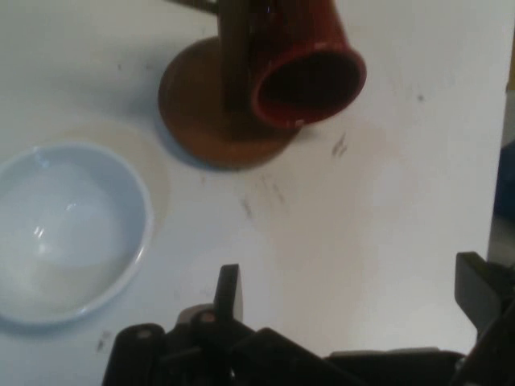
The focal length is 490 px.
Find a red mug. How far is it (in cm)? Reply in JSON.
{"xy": [308, 74], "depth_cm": 43.6}
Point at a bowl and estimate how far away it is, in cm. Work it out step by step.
Pixel: (76, 208)
Opposite edges: (76, 143), (76, 318)
Size in the image = 318 - 143 = 175 px
Real size: about 13.8 cm
Distance from the camera = focal length * real size / size in the image = 490 * 13.8 / 175 = 38.6 cm
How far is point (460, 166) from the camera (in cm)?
46.6
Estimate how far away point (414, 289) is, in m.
0.419
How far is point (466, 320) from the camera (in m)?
0.412
